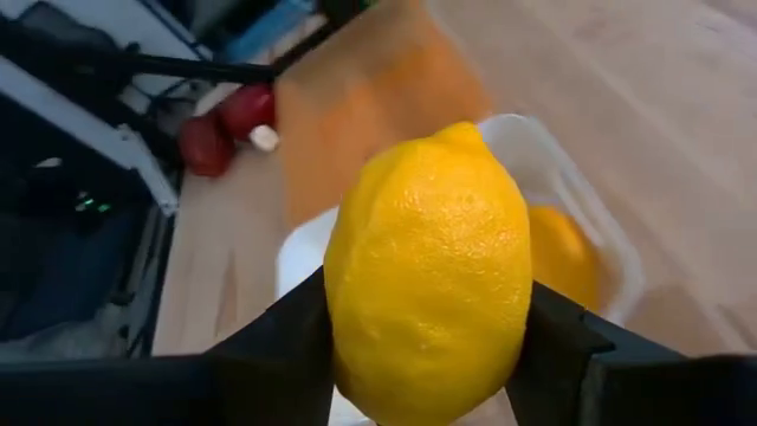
Depth reading at the lemon at (427, 262)? [cm]
7.3 centimeters.
Please report the up or down distance, in the wrist camera image, between the gripper's pointing line and the lemon at (427, 262). [cm]
Go 2.2 centimeters up.
